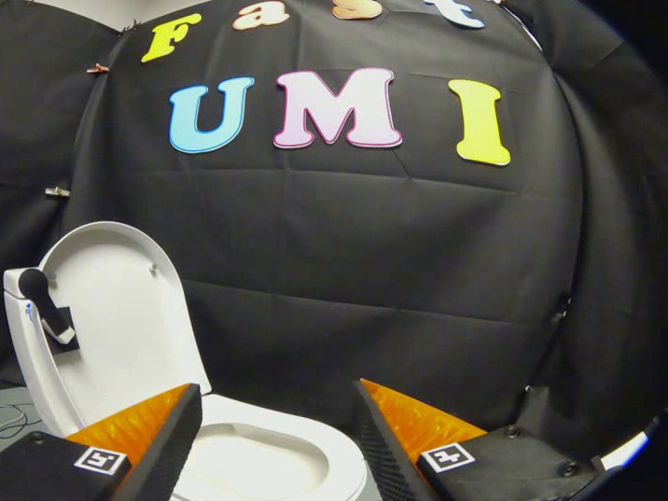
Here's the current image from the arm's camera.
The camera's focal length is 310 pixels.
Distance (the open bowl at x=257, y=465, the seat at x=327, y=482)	200 millimeters
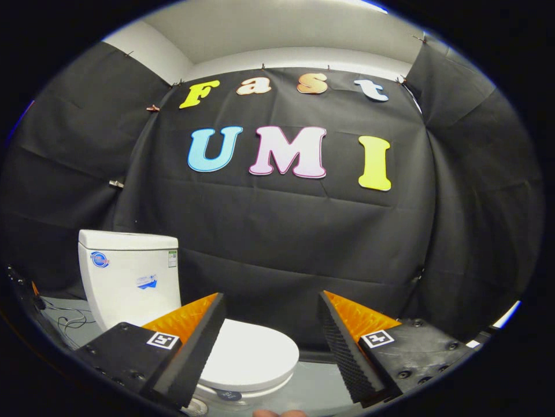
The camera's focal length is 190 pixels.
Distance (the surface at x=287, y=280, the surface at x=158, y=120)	1564 millimeters
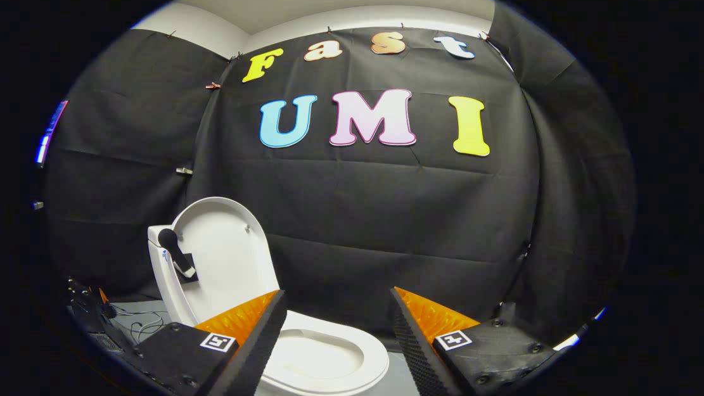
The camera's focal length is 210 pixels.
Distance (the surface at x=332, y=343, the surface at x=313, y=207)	603 millimeters
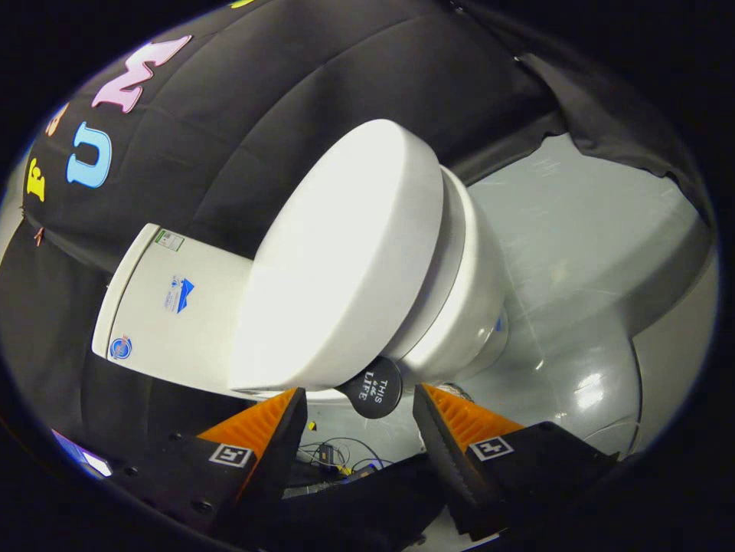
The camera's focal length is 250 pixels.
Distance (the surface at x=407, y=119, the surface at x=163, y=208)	811 millimeters
